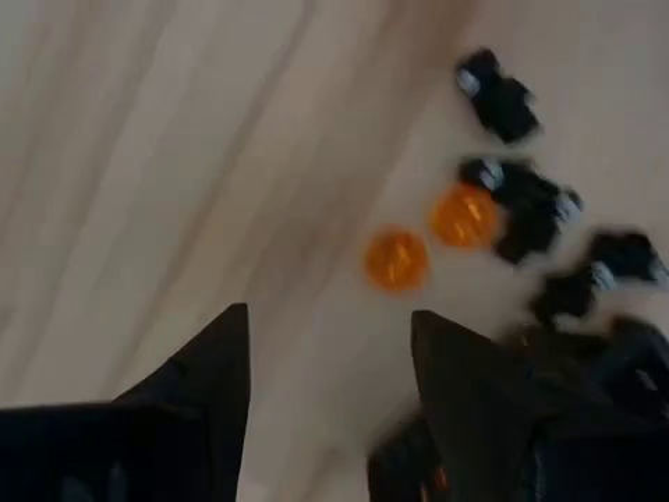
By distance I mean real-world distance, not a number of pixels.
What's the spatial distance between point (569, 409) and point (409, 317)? 10.5 centimeters
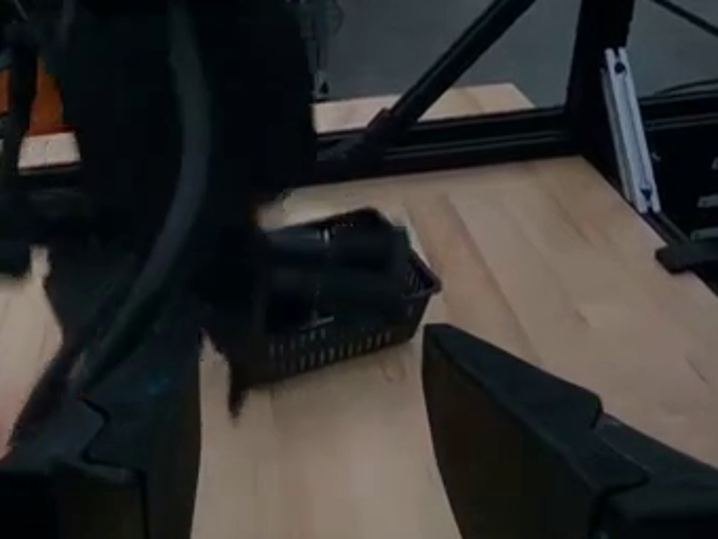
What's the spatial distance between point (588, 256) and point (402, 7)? 328.0 centimeters
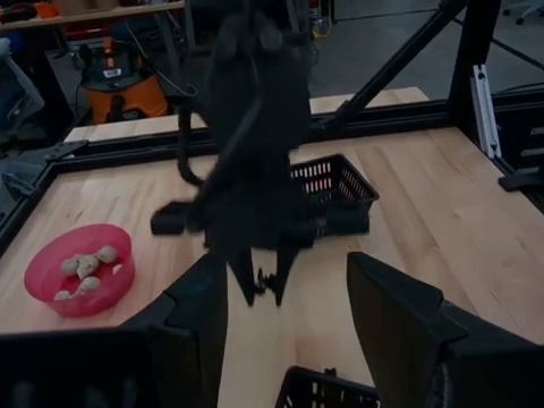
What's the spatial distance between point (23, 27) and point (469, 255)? 278.3 centimeters
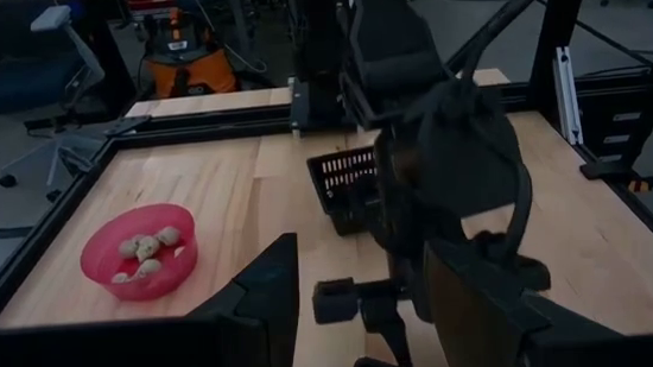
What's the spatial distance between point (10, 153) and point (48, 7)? 99.3 centimeters
